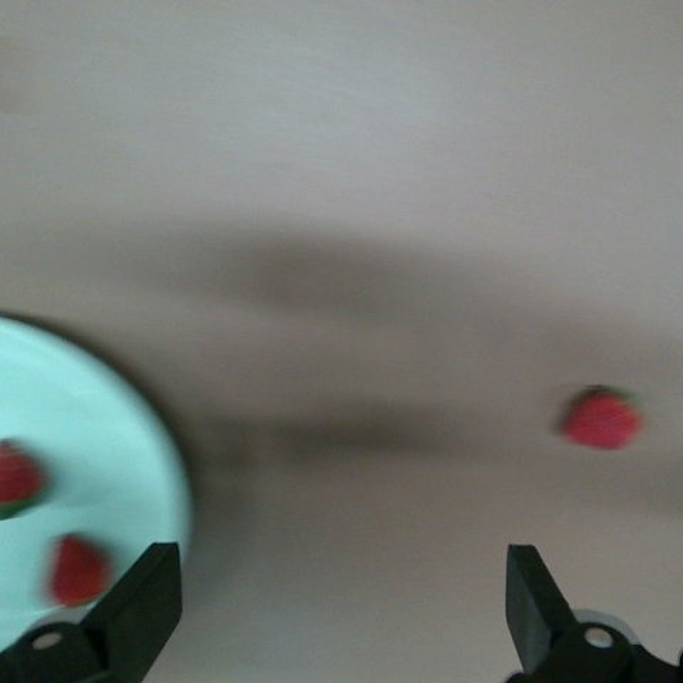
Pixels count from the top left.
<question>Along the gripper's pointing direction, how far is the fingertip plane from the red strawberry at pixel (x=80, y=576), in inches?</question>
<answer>about 4.1 inches</answer>
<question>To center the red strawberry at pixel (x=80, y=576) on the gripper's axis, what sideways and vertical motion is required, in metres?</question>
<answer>left by 0.140 metres and down by 0.062 metres</answer>
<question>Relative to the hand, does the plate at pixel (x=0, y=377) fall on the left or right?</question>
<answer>left</answer>
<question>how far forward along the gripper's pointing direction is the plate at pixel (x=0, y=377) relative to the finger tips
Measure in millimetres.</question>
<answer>about 98 millimetres</answer>
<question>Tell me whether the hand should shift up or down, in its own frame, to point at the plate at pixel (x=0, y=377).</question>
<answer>up</answer>
